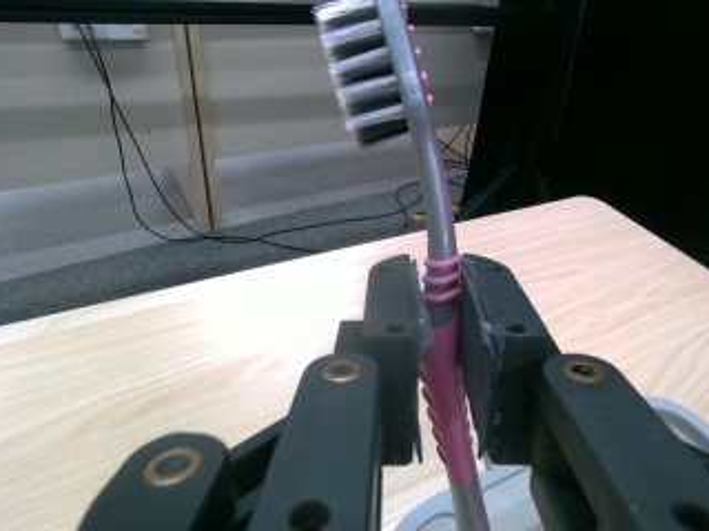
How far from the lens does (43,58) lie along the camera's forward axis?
1109 millimetres

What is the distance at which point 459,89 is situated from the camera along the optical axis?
5.744 ft

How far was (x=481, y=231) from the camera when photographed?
1.655ft

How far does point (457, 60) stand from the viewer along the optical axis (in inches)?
65.77

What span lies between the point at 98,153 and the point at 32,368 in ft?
3.629

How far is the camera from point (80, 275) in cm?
140.8

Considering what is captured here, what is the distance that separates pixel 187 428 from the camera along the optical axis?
303 mm

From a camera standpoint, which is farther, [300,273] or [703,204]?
[703,204]

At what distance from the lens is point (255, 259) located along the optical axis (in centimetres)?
152.2

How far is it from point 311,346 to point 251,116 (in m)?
1.218

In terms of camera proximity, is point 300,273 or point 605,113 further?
point 605,113

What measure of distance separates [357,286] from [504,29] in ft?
3.743

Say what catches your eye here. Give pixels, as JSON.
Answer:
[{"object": "toothbrush", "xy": [430, 275]}]

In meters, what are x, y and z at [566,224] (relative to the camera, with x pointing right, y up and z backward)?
(0.240, 0.046, -0.528)

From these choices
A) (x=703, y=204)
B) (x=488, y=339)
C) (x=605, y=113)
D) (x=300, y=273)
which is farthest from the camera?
(x=605, y=113)

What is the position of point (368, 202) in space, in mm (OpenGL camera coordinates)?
(59, 242, -1848)

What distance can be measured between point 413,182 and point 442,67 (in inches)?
19.28

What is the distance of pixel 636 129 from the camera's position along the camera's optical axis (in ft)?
3.589
